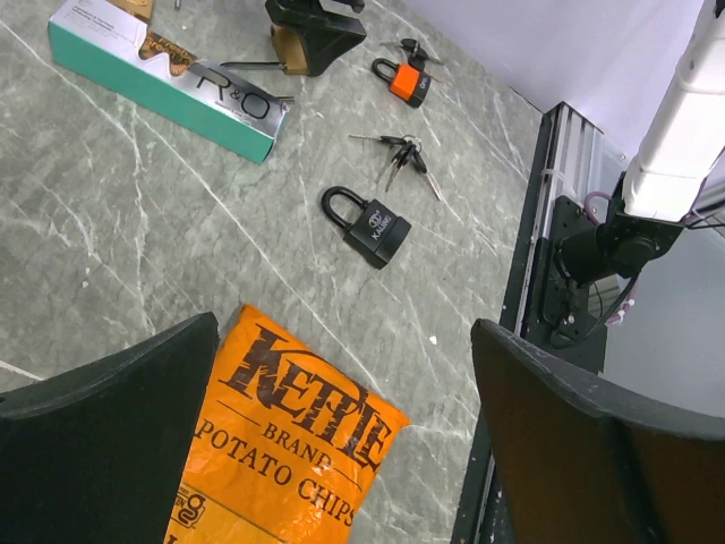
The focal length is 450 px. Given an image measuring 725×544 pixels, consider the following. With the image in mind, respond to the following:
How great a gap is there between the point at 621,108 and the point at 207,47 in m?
0.602

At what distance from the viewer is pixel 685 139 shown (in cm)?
36.7

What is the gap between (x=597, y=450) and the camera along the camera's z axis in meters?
0.069

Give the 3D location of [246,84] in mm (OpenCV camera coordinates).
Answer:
(-101, -167, 388)

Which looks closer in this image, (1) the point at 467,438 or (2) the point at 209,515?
(2) the point at 209,515

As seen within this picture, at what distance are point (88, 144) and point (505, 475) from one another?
1.263ft

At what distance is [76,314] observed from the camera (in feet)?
1.025

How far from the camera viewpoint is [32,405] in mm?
74

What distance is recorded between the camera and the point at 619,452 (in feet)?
0.208

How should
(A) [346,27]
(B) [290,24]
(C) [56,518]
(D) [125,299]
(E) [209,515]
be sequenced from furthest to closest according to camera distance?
(A) [346,27], (B) [290,24], (D) [125,299], (E) [209,515], (C) [56,518]

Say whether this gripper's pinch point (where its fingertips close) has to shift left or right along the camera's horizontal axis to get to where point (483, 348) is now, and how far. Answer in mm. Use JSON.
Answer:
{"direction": "right", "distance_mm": 43}

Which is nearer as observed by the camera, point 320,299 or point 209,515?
point 209,515

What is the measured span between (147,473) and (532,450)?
0.088m

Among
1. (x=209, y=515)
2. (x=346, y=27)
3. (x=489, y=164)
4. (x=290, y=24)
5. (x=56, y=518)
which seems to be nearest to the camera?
(x=56, y=518)

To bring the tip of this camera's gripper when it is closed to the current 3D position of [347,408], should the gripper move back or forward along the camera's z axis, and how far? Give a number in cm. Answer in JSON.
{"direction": "forward", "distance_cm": 19.1}

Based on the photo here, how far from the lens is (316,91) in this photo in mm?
480

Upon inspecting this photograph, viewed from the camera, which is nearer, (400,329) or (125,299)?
(125,299)

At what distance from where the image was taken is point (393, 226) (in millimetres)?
431

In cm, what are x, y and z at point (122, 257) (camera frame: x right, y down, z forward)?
(-18.3, -1.3, 33.8)

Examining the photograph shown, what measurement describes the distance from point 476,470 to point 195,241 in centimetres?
33.5

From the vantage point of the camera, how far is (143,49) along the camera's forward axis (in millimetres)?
357

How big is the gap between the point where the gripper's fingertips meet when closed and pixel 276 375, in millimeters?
207

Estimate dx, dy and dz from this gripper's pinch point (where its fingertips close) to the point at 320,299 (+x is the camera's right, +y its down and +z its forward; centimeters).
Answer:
(-3.1, 0.5, 25.2)

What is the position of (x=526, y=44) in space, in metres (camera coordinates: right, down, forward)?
(0.241, -0.335, 0.640)

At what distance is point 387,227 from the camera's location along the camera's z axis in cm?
42.9

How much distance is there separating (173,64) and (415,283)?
0.294 m

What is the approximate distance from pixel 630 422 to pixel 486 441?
411mm
